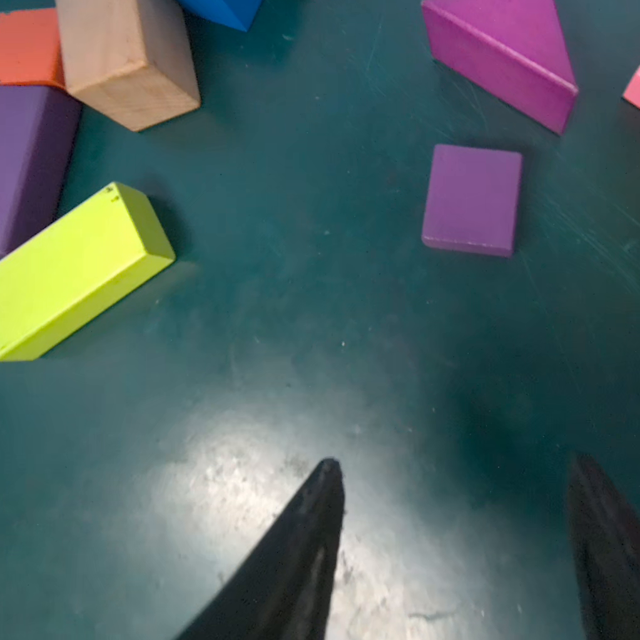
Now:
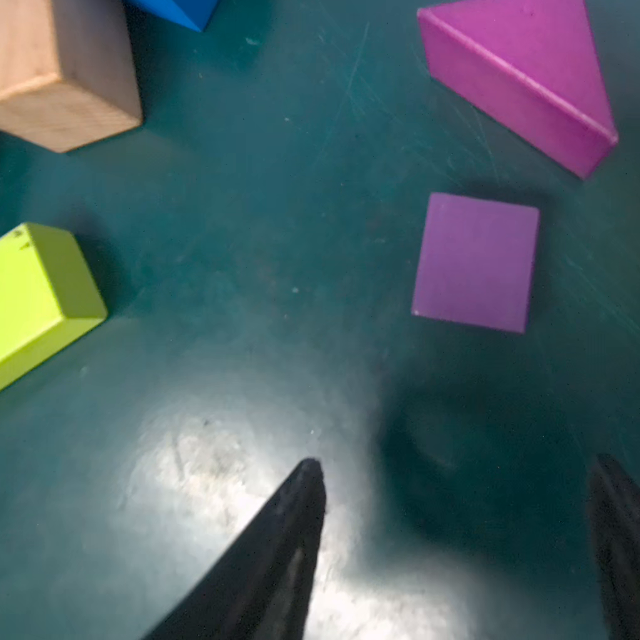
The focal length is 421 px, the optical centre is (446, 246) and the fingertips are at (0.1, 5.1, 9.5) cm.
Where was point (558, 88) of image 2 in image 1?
[531, 54]
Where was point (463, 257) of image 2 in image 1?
[462, 193]
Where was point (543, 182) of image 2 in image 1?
[528, 140]
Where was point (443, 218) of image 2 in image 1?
[445, 163]
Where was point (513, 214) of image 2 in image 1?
[501, 158]
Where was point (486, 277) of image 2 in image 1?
[480, 207]
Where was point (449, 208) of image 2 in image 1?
[450, 155]
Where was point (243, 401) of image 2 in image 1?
[287, 323]
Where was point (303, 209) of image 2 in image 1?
[332, 168]
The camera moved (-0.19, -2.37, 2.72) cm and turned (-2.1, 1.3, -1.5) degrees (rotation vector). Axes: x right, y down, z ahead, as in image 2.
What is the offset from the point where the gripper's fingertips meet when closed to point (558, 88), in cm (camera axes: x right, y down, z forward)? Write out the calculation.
Same point in image 1: (531, 54)
Lens distortion: small, but non-square pixels can throw off triangulation
Depth by eye ≈ 10.1 cm
Right of the camera ≈ 2.7 cm
Down from the camera ≈ -3.5 cm
Offset = (right, down, depth) - fingertips = (2.7, -3.5, 10.1) - (0.1, 5.1, 9.5) = (2.6, -8.6, 0.6) cm
Between the fingers? no
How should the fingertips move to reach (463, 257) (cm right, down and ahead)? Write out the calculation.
Same point in image 1: (462, 193)
Lens distortion: small
Without the rotation = (462, 193) rotated by (2.1, -1.3, 1.5) degrees = (454, 178)
Parallax in y = 178 - 257 = -79 px
Pixels from centre = 178 - 246 = -68 px
Depth = (focal length · move down - pixels from centre · move ahead) / parallax = (421 · (-2.37) - (-68) · 2.72) / (-79) = (-997.77 - (-184.96)) / (-79) = -812.81 / (-79) = 10.3 cm
Right of the camera = (x - centre x) · depth / focal length = (463 - 446) · 10.3 / 421 = 0.4 cm
Down from the camera = (y - centre y) · depth / focal length = (257 - 246) · 10.3 / 421 = 0.3 cm
Offset = (right, down, depth) - fingertips = (0.4, 0.3, 10.3) - (0.1, 5.1, 9.5) = (0.3, -4.8, 0.8) cm
Between the fingers? no
